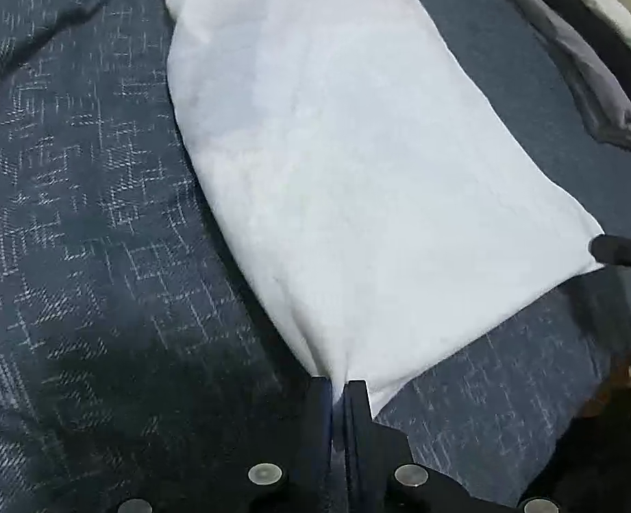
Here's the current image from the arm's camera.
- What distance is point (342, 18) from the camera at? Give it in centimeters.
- Point (342, 18) sits about 24.1 cm away.
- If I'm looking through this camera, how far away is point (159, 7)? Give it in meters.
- I'd say 0.217 m.
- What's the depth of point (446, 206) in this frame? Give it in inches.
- Its depth is about 8.6 in.
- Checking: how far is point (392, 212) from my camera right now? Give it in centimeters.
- Estimated at 20.6 cm.
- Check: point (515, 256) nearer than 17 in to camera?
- Yes
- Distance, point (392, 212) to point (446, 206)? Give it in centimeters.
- Approximately 3.6 cm.
